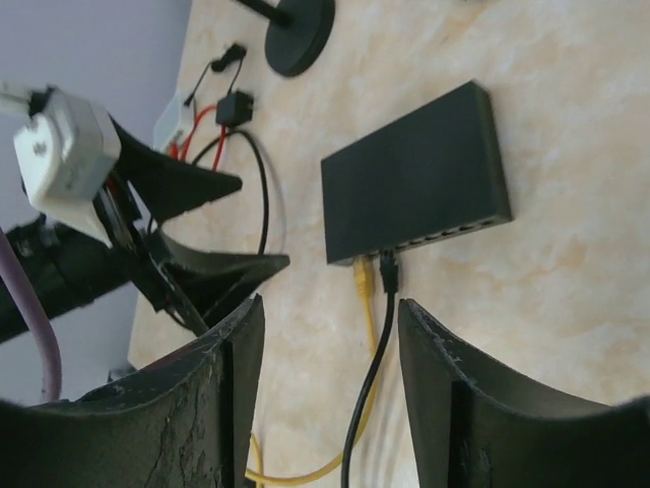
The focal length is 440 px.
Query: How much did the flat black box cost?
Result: The photo can't tell me that.
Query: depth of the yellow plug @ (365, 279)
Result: Looks like 36 cm.
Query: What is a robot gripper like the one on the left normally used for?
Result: It is used for grasping, holding and moving objects.
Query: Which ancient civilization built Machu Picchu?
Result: The Inca.
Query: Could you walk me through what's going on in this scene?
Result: A flat black box with cables plugged into one edge sits on a pale, mottled surface. Dark gripper fingers reach in from the bottom, and another robot gripper is on the left. More cables and small connectors lie towards the upper left.
